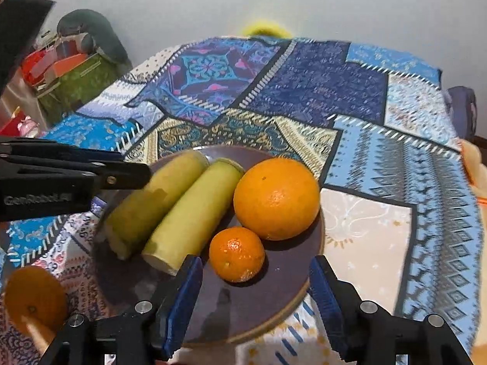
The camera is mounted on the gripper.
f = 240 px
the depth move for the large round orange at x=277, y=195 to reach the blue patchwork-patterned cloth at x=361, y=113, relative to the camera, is farther
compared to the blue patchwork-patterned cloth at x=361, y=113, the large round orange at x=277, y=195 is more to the left in this shot.
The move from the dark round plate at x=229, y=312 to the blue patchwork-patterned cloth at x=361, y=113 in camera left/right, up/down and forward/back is 6.4 inches right, 7.7 inches up and 5.8 inches forward.
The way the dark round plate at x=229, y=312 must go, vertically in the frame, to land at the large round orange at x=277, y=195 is up.
